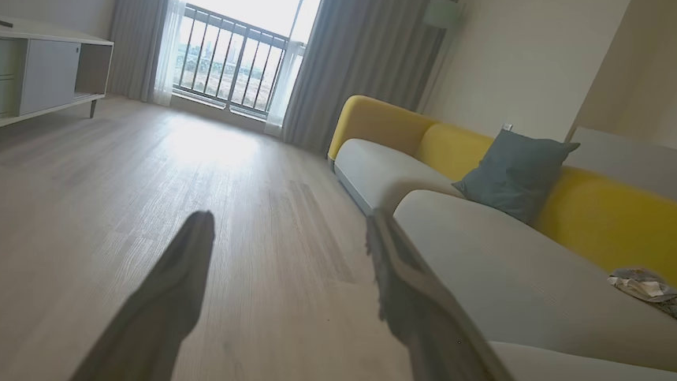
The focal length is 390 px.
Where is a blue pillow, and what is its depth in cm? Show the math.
Location: (512, 179)
Edge pixels: (488, 150), (552, 188)
Apparent size = √((552 − 488)² + (188 − 150)²) = 74 px
Actual size ≈ 36.3 cm
Depth = focal length × actual size / apparent size = 390 × 36.3 / 74 = 191.3 cm
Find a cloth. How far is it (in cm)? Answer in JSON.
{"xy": [638, 282], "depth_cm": 114.2}
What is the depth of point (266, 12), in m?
3.759
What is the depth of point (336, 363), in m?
1.029
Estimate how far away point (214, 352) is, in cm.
92.4
